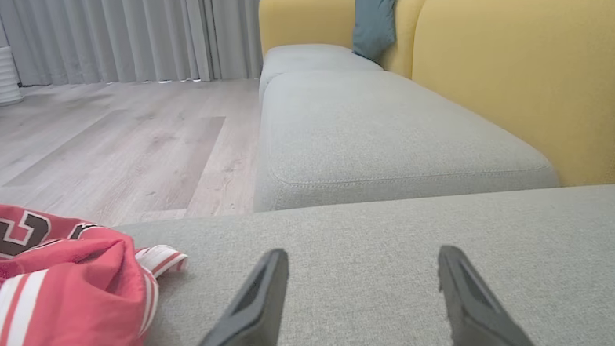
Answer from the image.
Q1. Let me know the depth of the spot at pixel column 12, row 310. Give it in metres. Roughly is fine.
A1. 0.19 m

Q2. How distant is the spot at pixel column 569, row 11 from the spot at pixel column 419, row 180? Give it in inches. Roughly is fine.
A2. 18 in

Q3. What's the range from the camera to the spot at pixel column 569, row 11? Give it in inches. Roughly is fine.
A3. 28 in

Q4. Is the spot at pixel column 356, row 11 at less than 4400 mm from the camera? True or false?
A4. true

